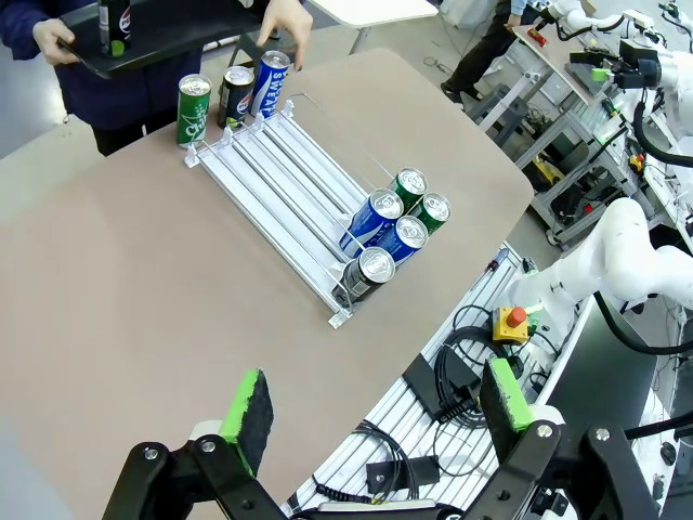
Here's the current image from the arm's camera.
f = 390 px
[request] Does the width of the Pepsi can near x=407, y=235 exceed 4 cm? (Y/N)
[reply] Y.
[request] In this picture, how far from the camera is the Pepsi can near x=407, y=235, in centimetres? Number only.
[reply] 53.9
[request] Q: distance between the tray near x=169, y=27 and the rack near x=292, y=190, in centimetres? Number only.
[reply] 37.8
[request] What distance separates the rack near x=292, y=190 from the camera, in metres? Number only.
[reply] 0.667
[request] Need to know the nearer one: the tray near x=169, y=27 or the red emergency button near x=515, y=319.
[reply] tray
